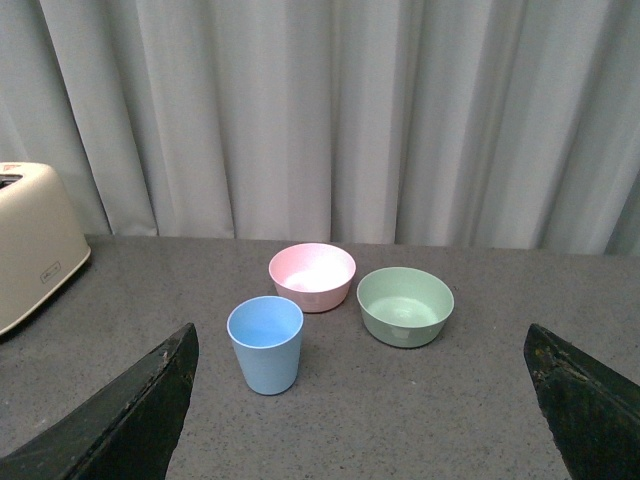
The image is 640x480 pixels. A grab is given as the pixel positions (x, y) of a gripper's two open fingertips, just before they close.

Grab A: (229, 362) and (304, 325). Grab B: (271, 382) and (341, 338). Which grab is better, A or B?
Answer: A

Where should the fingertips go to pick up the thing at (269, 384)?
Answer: [[223, 346], [309, 335]]

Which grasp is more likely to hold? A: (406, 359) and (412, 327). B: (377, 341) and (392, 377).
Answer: A

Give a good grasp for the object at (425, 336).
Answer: [[366, 352], [375, 313]]

